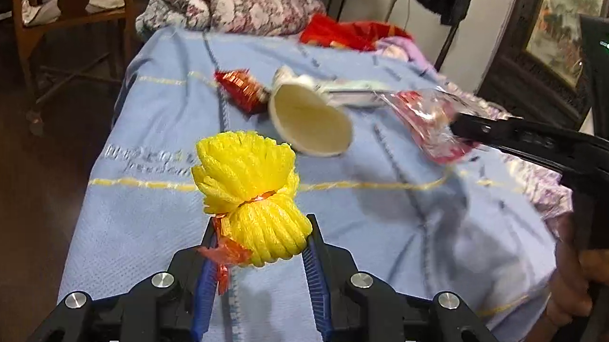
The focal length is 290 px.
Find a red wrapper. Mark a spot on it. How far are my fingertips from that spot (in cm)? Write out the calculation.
Where the fingertips would meet: at (263, 228), depth ~ 13.1 cm
Red wrapper: at (241, 85), depth ~ 28.5 cm
Ahead = object depth - fingertip depth = 28.5 - 13.1 = 15.4 cm
Right of the fingertips ~ -2.2 cm
Down from the fingertips ~ -10.0 cm
Straight-line distance = sqrt(ahead**2 + right**2 + down**2) = sqrt(15.4**2 + (-2.2)**2 + (-10.0)**2) = 18.5 cm
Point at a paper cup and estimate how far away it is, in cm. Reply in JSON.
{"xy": [308, 121], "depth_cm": 24.1}
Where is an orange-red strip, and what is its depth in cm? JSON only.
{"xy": [222, 256], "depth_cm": 9.1}
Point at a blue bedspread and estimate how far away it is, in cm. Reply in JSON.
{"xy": [382, 228], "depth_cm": 20.1}
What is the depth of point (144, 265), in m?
0.149
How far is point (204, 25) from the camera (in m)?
0.908
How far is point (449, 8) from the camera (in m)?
0.925
